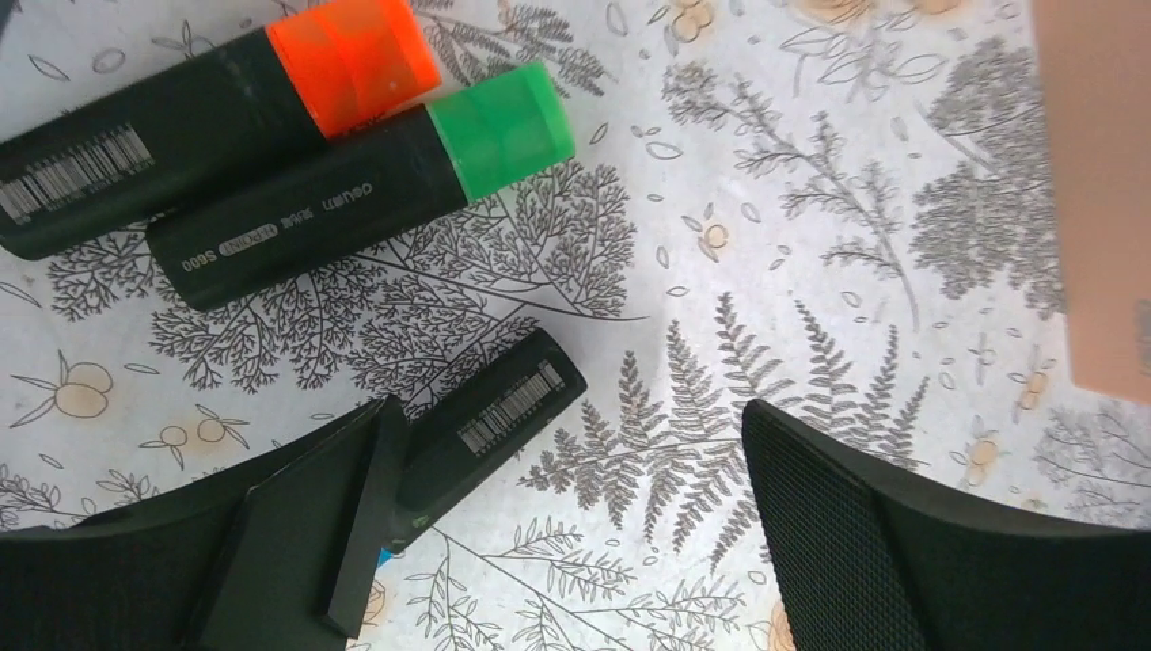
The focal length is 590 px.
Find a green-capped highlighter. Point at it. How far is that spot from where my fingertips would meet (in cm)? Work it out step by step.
Where the fingertips would meet: at (569, 405), depth: about 14.9 cm
Green-capped highlighter: at (360, 183), depth: about 14.1 cm
Forward = object depth - fingertip depth = 14.1 - 14.9 = -0.8 cm
Right of the fingertips: about -5.1 cm
Down from the fingertips: about -5.5 cm
Straight-line distance = sqrt(forward^2 + right^2 + down^2) = sqrt((-0.8)^2 + (-5.1)^2 + (-5.5)^2) = 7.5 cm
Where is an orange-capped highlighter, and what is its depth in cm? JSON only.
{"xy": [204, 115], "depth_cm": 13.0}
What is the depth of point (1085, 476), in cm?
25.8
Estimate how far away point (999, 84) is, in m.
0.204
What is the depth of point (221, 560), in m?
0.074
